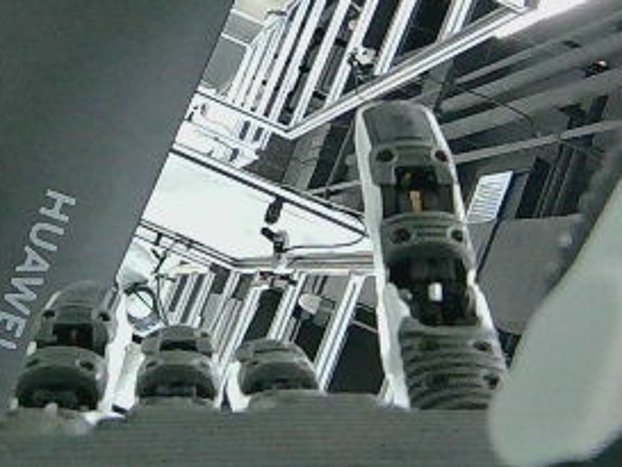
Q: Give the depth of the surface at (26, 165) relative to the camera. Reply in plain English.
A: In this image, the depth of the surface at (26, 165) is roughly 60.8 cm.
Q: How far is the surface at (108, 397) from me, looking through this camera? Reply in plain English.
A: Along the camera's viewing axis, the surface at (108, 397) is 20.4 cm out.
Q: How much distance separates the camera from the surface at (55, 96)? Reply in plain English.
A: In this image, the depth of the surface at (55, 96) is roughly 59.7 cm.
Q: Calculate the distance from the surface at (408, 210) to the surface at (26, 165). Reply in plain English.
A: Between the surface at (408, 210) and the surface at (26, 165), the distance is 43.8 cm.
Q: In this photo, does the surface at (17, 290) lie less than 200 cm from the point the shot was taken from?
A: yes
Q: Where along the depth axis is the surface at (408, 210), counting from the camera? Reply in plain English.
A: Along the camera's viewing axis, the surface at (408, 210) is 21.4 cm out.
